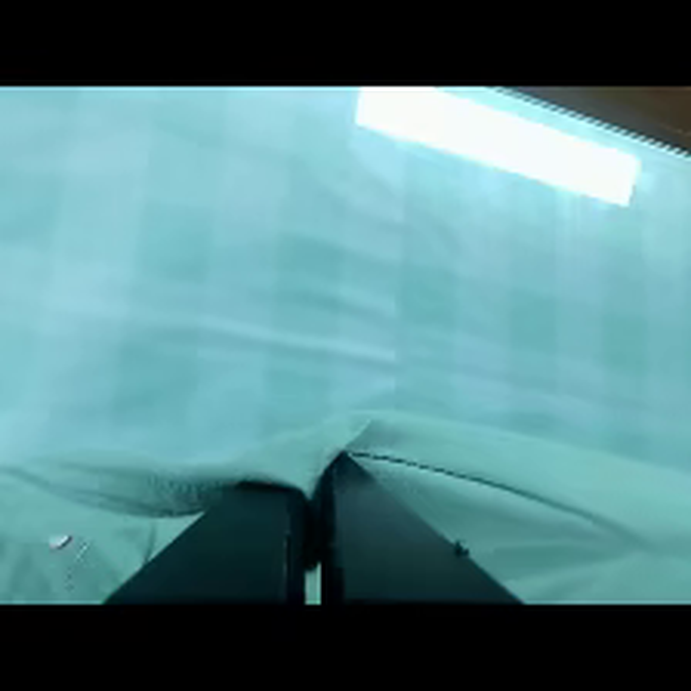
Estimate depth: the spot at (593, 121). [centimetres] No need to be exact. 55 centimetres
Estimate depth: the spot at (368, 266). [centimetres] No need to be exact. 44 centimetres
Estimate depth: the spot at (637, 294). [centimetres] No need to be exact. 53 centimetres
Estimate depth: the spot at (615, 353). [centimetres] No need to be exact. 51 centimetres
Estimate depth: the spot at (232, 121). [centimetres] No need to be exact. 43 centimetres
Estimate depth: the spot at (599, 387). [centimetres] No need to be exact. 50 centimetres
